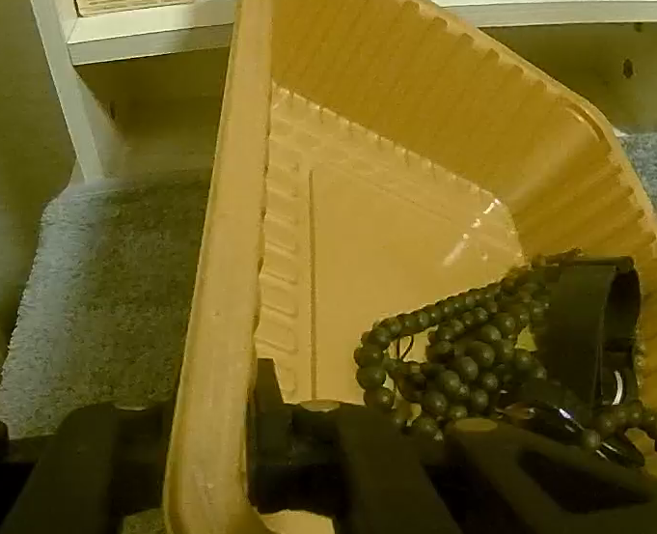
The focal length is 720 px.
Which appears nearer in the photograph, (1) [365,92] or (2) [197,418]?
(2) [197,418]

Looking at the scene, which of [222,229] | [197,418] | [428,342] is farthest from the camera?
[428,342]

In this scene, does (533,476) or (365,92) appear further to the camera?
(365,92)

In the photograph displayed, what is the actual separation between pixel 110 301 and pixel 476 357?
0.175m

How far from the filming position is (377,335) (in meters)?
0.239

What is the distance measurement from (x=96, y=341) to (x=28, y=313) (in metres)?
0.043

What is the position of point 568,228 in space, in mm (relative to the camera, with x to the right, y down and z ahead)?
(116, -17, 332)

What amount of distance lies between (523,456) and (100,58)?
11.87 inches

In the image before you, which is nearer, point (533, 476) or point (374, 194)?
point (533, 476)

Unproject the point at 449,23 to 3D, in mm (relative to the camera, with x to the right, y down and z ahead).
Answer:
(55, -105, 300)

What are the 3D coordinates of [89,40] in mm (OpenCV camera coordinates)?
(-113, -108, 317)

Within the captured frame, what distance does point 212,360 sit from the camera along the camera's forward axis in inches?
4.57

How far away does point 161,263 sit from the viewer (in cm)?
34.0

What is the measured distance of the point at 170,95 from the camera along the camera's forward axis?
0.435 m

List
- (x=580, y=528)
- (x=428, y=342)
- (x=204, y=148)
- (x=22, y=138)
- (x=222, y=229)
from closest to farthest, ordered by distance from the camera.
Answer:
1. (x=580, y=528)
2. (x=222, y=229)
3. (x=428, y=342)
4. (x=204, y=148)
5. (x=22, y=138)

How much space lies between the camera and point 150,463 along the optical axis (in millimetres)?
96

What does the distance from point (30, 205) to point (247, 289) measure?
430 mm

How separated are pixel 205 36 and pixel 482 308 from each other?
0.183 m

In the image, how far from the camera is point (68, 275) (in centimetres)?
33.9

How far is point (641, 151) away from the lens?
389 mm

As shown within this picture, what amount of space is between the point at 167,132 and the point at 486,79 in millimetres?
198

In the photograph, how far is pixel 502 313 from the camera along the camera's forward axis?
0.262 m

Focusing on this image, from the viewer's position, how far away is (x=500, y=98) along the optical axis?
0.332 m
